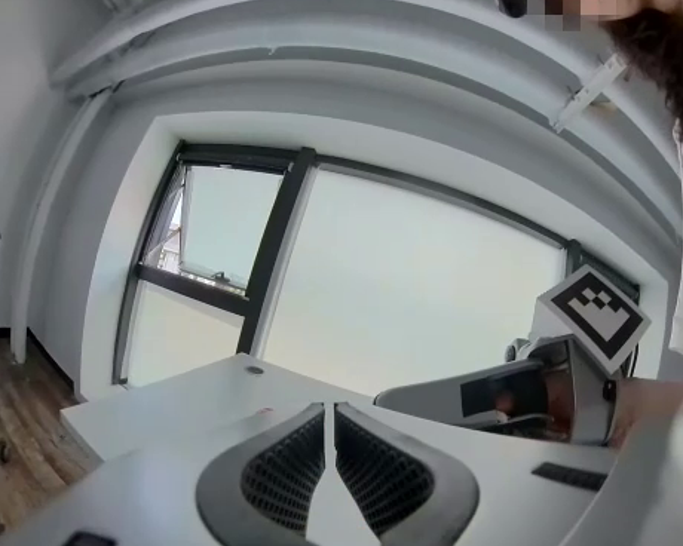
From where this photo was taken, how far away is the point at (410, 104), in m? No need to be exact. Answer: 0.87 m
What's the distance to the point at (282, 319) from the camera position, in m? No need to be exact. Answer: 1.10 m
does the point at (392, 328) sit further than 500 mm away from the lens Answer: yes
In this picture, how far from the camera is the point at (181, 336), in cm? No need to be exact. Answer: 111 cm
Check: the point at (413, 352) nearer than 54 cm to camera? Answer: no
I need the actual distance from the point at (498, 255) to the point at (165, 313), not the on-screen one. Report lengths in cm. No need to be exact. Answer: 197 cm
